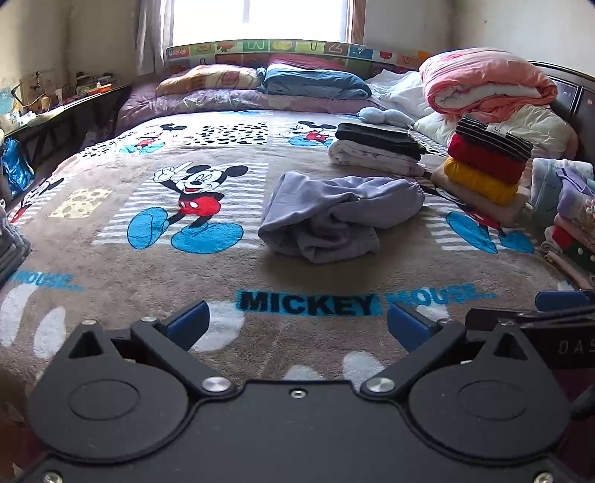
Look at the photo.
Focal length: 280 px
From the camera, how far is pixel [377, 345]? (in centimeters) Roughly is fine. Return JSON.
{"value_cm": 28}
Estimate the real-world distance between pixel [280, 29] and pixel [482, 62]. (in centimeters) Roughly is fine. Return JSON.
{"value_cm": 133}
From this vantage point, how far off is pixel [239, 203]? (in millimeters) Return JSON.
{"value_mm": 497}
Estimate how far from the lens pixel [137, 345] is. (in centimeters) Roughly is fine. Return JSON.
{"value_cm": 8}
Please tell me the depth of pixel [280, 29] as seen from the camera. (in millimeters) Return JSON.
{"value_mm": 1482}
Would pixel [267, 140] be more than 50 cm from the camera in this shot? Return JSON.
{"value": true}
